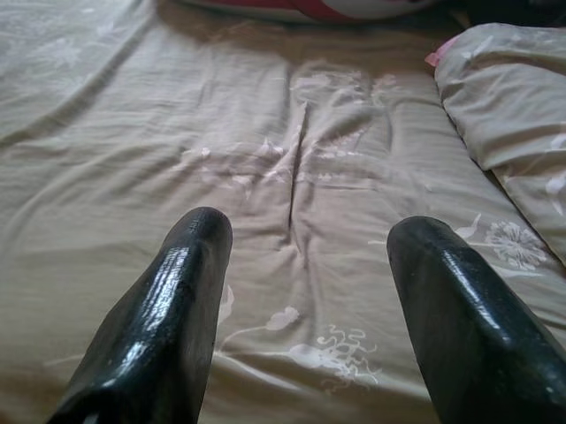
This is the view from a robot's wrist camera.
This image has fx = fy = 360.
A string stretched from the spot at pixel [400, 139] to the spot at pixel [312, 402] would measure 14.8 inches.
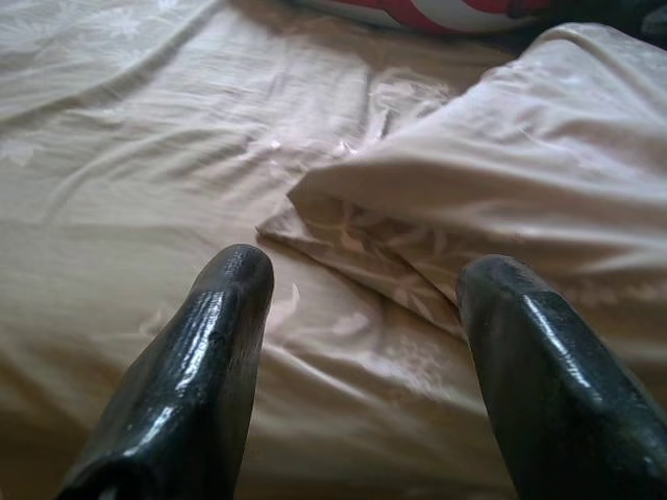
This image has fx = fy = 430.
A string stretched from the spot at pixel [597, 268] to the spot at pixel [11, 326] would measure 16.1 inches.
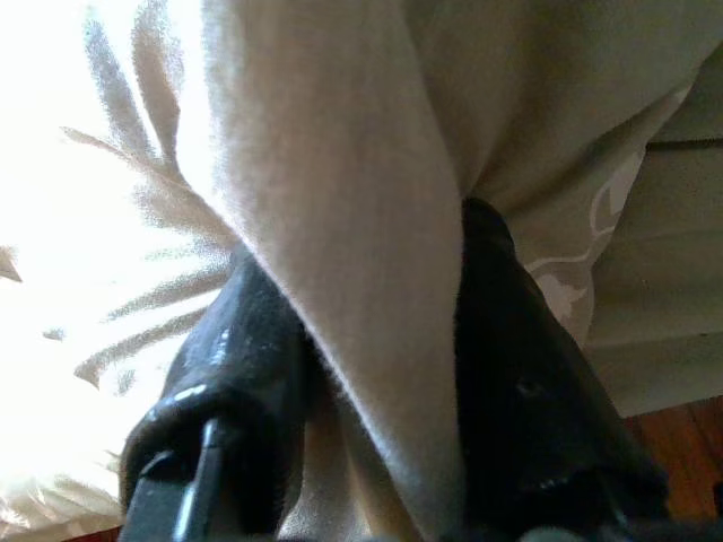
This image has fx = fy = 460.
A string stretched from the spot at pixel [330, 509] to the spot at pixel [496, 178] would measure 2.7 inches.
